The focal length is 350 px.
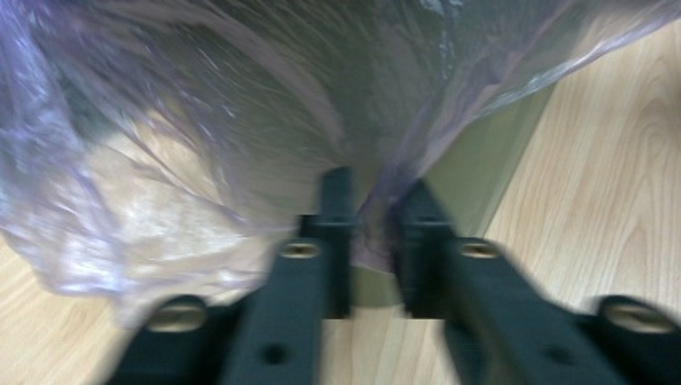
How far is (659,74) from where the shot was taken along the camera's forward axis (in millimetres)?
332

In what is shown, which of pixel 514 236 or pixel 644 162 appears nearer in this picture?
pixel 514 236

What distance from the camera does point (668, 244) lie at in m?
0.22

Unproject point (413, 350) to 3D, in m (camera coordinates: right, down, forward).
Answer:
(0.041, 0.089, 0.195)

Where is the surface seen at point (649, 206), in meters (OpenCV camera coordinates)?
(0.211, 0.009, 0.236)

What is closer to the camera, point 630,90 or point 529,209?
point 529,209

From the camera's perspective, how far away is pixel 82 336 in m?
0.23

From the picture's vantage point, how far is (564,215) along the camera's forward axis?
9.48 inches

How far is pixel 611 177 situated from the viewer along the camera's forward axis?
257 millimetres

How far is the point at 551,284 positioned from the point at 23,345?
1.115ft

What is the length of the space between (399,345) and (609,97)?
0.999 ft

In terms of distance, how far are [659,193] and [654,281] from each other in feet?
0.25

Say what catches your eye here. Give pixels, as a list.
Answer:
- bag (375, 214)

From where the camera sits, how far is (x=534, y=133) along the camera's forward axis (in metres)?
0.30

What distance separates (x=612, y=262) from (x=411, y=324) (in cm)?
13.1

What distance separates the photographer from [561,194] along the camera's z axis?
0.829 feet

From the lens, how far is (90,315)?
23.6 centimetres

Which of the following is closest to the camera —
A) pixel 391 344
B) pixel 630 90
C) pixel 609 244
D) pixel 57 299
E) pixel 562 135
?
pixel 391 344
